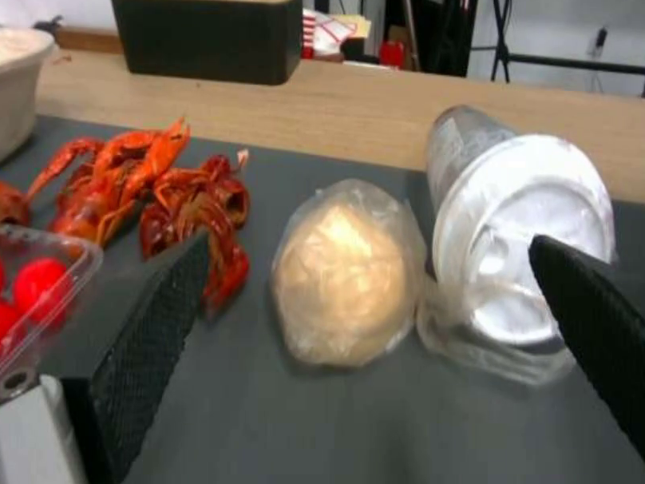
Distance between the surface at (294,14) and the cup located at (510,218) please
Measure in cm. 41.9
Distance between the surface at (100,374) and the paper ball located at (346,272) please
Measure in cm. 14.0
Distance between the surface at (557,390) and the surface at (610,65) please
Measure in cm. 250.0
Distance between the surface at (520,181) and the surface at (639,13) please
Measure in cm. 250.9
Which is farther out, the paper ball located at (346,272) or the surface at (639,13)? surface at (639,13)
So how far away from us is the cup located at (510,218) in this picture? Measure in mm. 180
